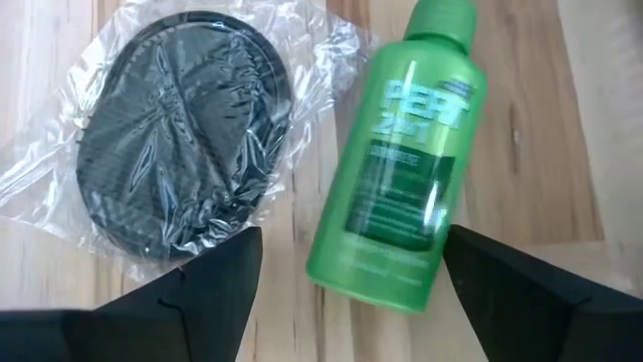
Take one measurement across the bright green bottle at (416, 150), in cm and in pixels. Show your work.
Actual size ≈ 3.6 cm
Edge pixels: (352, 129), (466, 166)
Apparent size = √((466 - 352)² + (166 - 129)²) = 120 px
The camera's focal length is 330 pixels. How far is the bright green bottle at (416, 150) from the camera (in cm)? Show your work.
Distance from the camera = focal length × actual size / apparent size = 330 × 3.6 / 120 = 9.9 cm
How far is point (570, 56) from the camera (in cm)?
12.1
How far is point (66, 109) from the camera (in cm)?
13.3
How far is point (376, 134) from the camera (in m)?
0.099
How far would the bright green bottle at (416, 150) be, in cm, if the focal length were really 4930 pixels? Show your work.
Distance from the camera = focal length × actual size / apparent size = 4930 × 3.6 / 120 = 147.9 cm
